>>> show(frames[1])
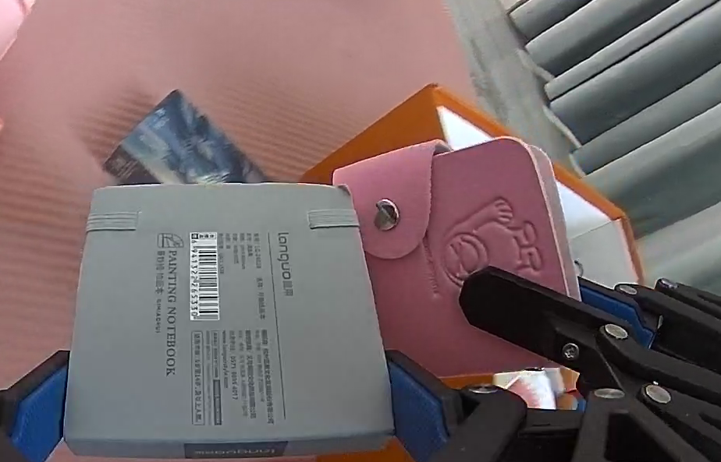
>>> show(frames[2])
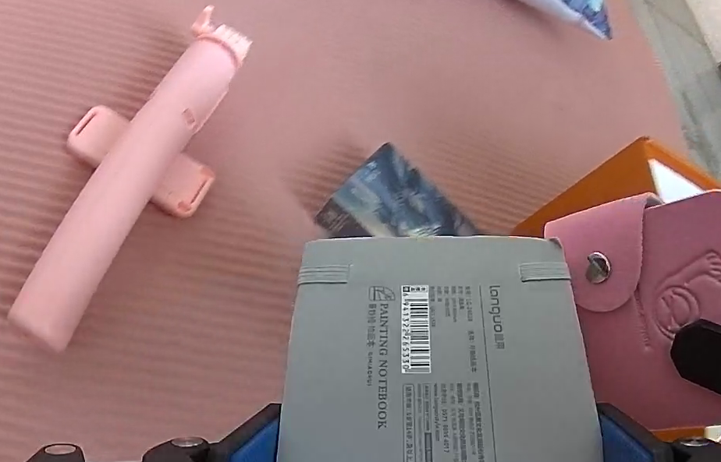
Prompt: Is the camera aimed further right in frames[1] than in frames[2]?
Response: yes

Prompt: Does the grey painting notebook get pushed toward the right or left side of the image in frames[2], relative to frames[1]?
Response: right

